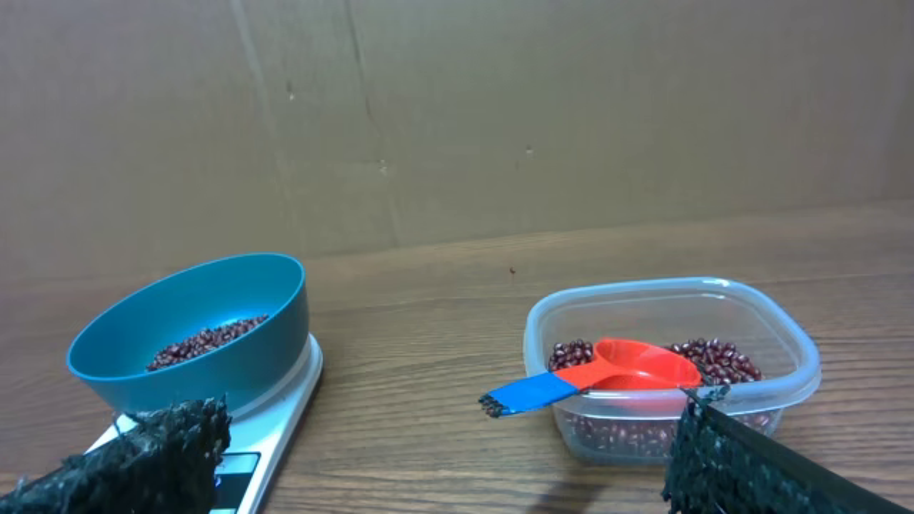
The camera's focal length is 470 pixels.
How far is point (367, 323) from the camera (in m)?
0.485
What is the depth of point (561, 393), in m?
0.237
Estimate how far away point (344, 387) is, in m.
0.397
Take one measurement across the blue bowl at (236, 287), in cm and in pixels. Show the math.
Actual size ≈ 16.5 cm
Edges: (72, 343), (307, 327)
Size in pixels = √((307 − 72)² + (343 − 327)²) = 236 px
